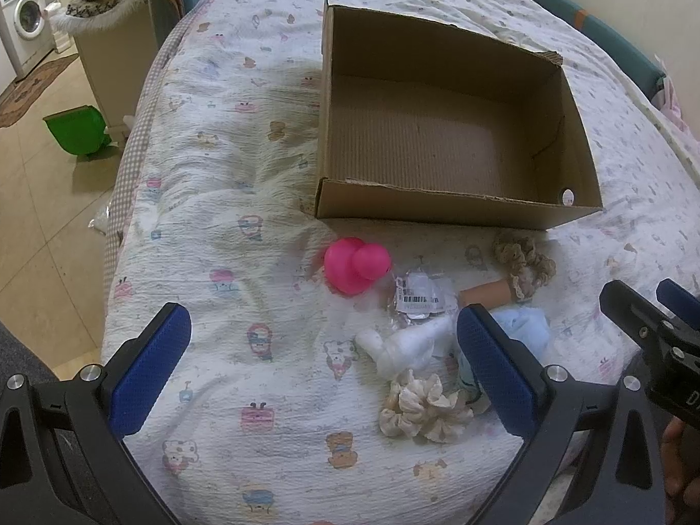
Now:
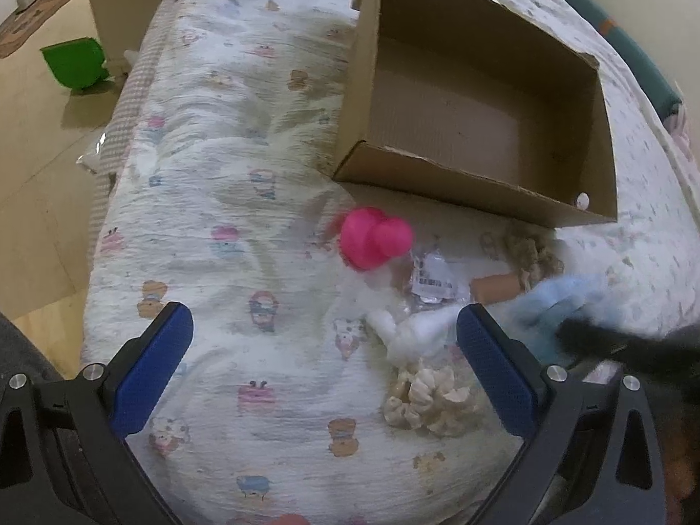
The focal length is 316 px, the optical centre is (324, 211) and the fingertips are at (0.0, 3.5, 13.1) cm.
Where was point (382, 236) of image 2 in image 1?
[360, 262]
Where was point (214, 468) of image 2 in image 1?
[222, 484]
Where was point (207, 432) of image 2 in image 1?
[214, 451]
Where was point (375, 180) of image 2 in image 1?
[353, 212]
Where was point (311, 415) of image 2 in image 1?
[308, 430]
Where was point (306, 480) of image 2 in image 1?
[308, 492]
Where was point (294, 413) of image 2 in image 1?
[292, 429]
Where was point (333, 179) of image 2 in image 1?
[316, 217]
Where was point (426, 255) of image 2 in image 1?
[408, 274]
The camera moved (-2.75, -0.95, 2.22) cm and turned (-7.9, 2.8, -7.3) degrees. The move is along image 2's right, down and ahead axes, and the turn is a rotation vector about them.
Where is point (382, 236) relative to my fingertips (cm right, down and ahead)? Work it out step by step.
Match in image 1: (360, 262)
Lens distortion: small
Corrected for the turn = (360, 262) rotated by (7.9, -2.8, 7.3) degrees = (340, 221)
Disparity in x = 340 − 382 = -42 px
Pixels from centre = 340 − 324 = 16 px
Depth = (focal length × move right − pixels from centre × move ahead) / disparity = (316 × (-2.75) − 16 × 2.22) / (-42) = (-869 − 35.52) / (-42) = -904.52 / (-42) = 21.5 cm
Right of the camera = (x − centre x) × depth / focal length = (382 − 324) × 21.5 / 316 = 3.9 cm
Down from the camera = (y − centre y) × depth / focal length = (236 − 211) × 21.5 / 316 = 1.7 cm
From the fingertips = (right, down, depth) − fingertips = (3.9, 1.7, 21.5) − (0.0, 3.5, 13.1) = (3.9, -1.8, 8.4) cm
Would closing now pinch that exact spot? no
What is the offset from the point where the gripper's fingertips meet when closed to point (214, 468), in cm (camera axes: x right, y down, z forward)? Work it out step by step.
Match in image 1: (222, 484)
Lens distortion: too large to triangulate
Depth ≈ 13.4 cm
Right of the camera ≈ -6.6 cm
Down from the camera ≈ 15.4 cm
From the fingertips = (right, down, depth) − fingertips = (-6.6, 15.4, 13.4) − (0.0, 3.5, 13.1) = (-6.6, 11.9, 0.3) cm
Would closing now pinch that exact spot? no
